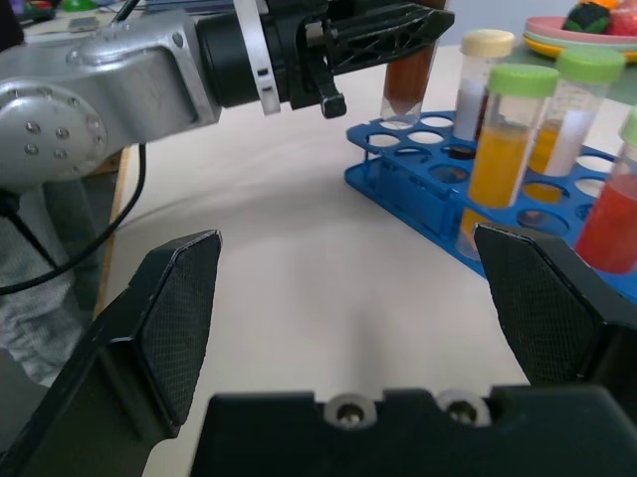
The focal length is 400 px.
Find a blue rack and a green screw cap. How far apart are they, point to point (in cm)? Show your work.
Blue rack: pixel (412, 178), depth ≈ 27.4 cm
Green screw cap: pixel (512, 79), depth ≈ 18.7 cm
Difference across the image ≈ 4.3 cm
Depth difference = 27.4 − 18.7 = 8.7 cm
Distance = √(difference across the image² + depth difference²) = √(4.3² + 8.7²) = 9.7 cm
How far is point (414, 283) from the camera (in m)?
0.240
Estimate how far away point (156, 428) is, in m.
0.069
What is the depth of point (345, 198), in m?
0.315
